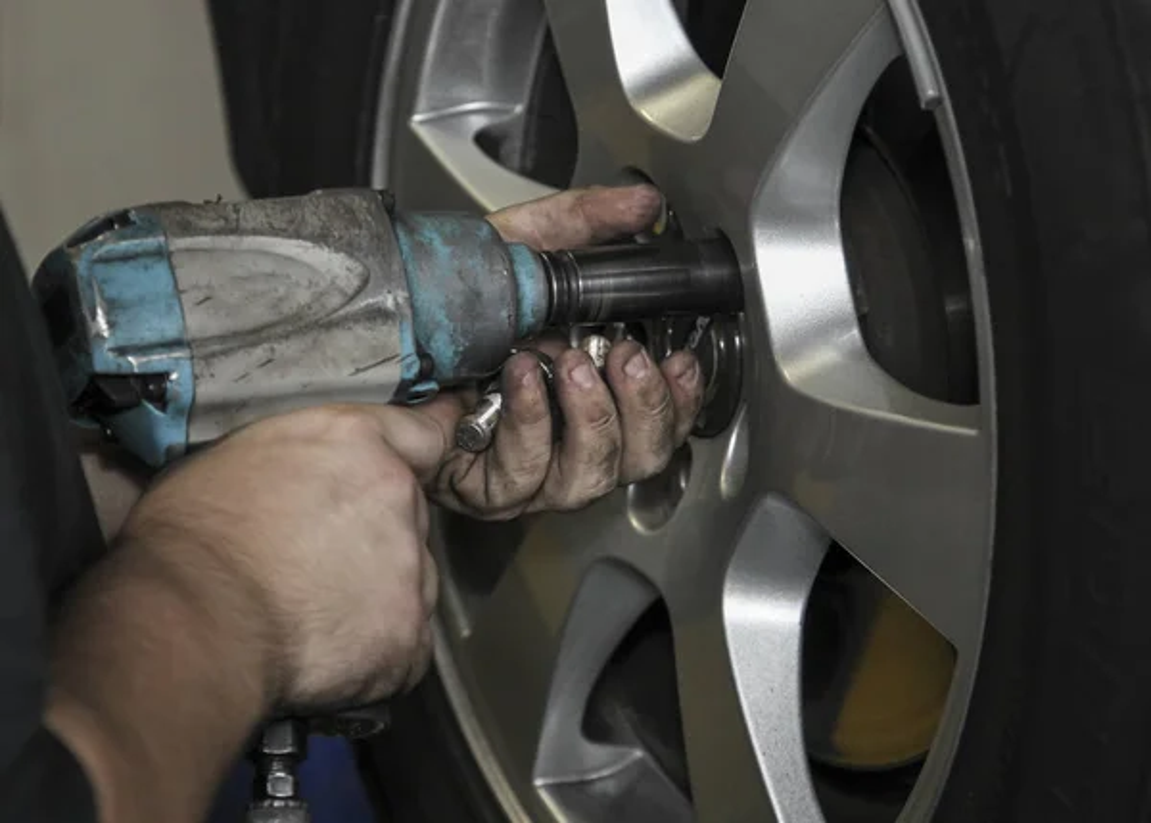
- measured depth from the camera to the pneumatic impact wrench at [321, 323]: 81 cm
